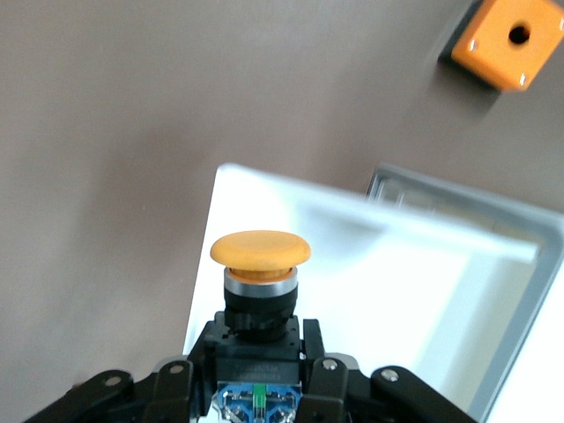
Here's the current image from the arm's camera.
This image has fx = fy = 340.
Q1. From the image, estimate how long the yellow button at x=256, y=255 really is. I need it in inches. Tell me briefly.
A1. I'd say 1.5 inches.

Q2. Give the depth of the yellow button at x=256, y=255 relative to the camera. I need it in inches. Tell me briefly.
A2. Roughly 5.1 inches from the viewpoint.

